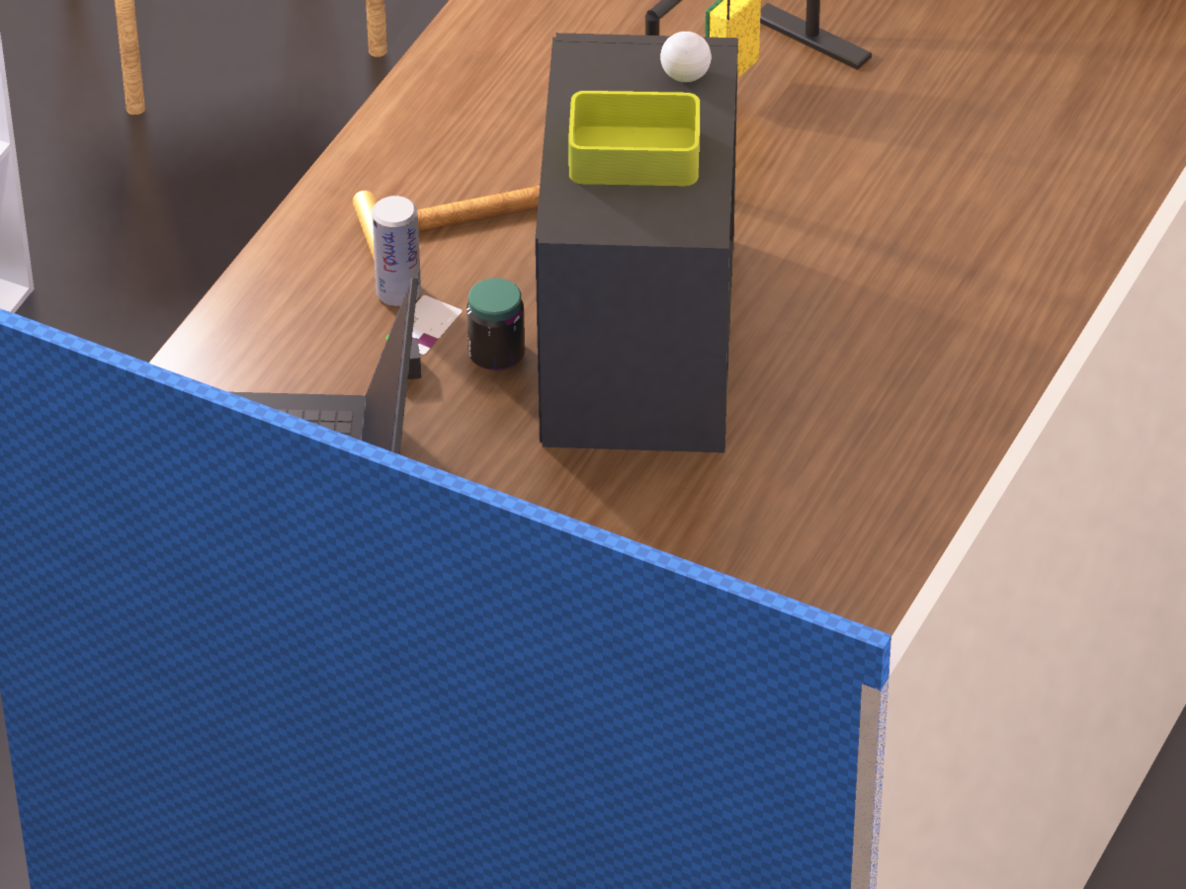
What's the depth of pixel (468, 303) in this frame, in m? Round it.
5.1
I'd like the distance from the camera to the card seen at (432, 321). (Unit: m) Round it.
5.2
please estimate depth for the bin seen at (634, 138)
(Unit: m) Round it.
5.0
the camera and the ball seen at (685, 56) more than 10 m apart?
No
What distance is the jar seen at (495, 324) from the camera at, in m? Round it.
5.1
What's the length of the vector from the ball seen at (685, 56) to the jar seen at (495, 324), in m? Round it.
0.4
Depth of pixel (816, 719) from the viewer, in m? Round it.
4.5
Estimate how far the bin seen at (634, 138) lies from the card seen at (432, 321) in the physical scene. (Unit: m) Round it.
0.4
